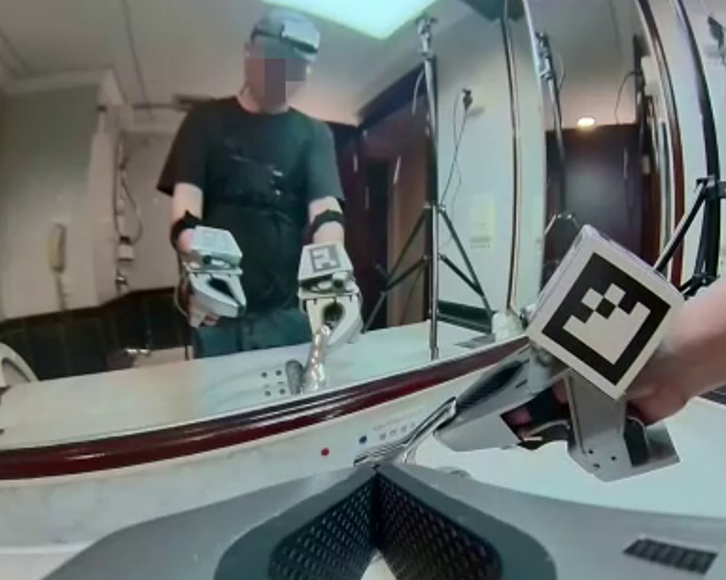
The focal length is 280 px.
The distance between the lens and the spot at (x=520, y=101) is 31.4 inches.
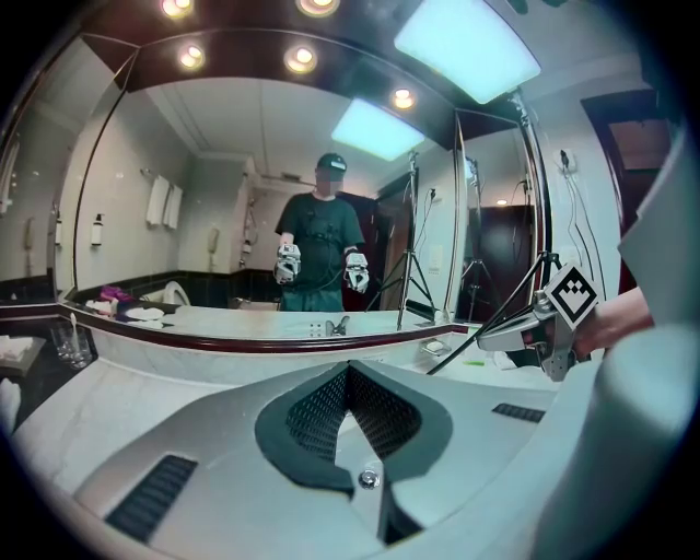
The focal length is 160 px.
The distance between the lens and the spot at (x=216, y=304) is 57.3 inches.
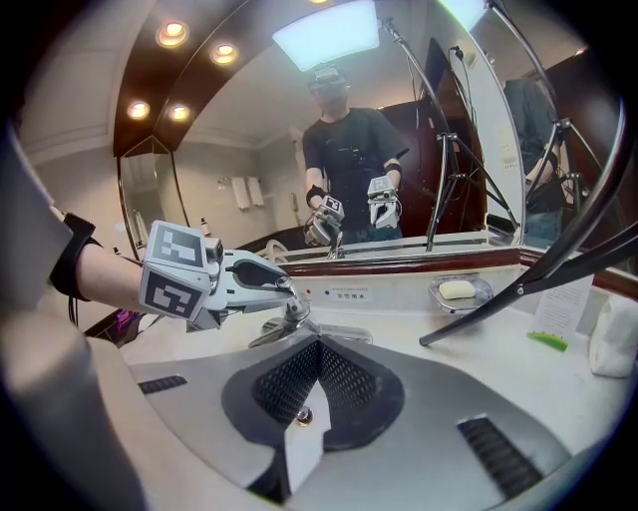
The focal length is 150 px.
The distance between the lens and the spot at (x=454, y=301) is 7.1 inches.
